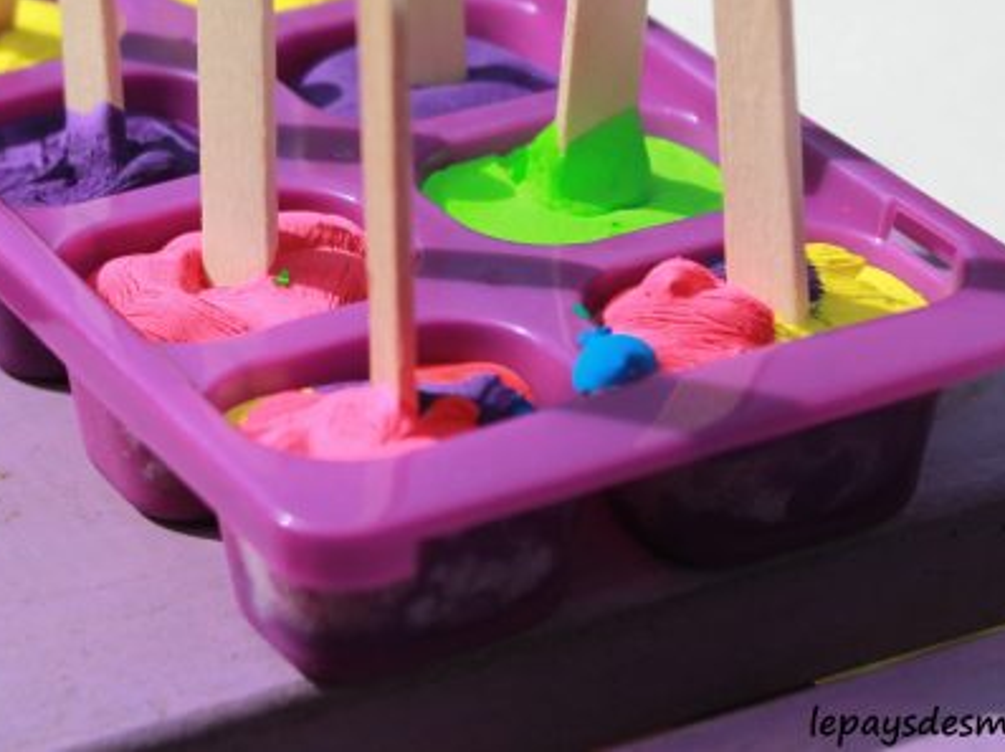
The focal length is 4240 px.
The image puts the purple plastic popsicle mold tray near (472, 292) at a depth of 56.7 cm.
The image puts the green paint near (578, 186) at a depth of 59.5 cm.
The image puts the wooden popsicle stick near (386, 178) at a depth of 51.7 cm.
The image puts the pink paint near (383, 416) at a depth of 53.0 cm.
The image puts the purple paint near (436, 97) at a depth of 63.4 cm.
The image puts the spot at (667, 307) at a depth of 55.4 cm.
The real-world distance between the pink paint near (383, 416) and the wooden popsicle stick near (386, 178) is approximately 3.2 cm.
When the spot at (527, 451) and the spot at (168, 24) are compared by distance to the camera, the closer is the spot at (527, 451).
